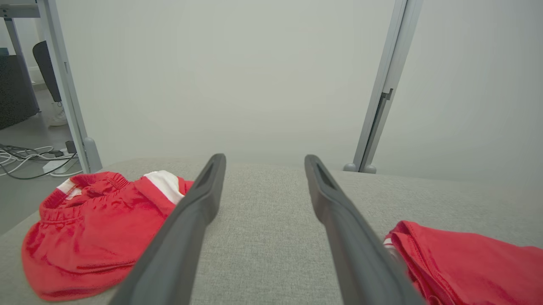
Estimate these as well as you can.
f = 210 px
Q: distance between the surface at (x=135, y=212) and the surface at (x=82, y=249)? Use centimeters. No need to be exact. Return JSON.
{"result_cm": 5}
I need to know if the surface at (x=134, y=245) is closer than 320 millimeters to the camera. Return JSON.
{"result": true}
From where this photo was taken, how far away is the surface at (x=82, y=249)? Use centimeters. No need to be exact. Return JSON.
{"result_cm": 19}
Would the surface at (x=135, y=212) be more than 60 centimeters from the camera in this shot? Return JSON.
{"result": false}
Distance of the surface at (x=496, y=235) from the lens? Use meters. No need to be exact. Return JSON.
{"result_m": 0.27}
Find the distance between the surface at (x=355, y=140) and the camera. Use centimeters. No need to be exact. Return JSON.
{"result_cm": 69}
